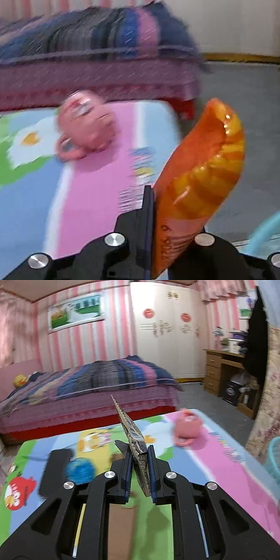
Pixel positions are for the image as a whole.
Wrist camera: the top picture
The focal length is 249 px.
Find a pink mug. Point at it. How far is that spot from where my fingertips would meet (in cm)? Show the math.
Where the fingertips would meet: pixel (159, 195), depth ≈ 12.9 cm
Pink mug: pixel (86, 124), depth ≈ 33.4 cm
Ahead = object depth − fingertip depth = 33.4 − 12.9 = 20.5 cm
Right of the fingertips ≈ -10.0 cm
Down from the fingertips ≈ -4.0 cm
Straight-line distance = √(ahead² + right² + down²) = √(20.5² + (-10.0)² + (-4.0)²) = 23.2 cm
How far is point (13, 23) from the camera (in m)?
2.149
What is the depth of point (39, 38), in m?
1.082
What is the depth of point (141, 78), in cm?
108.5
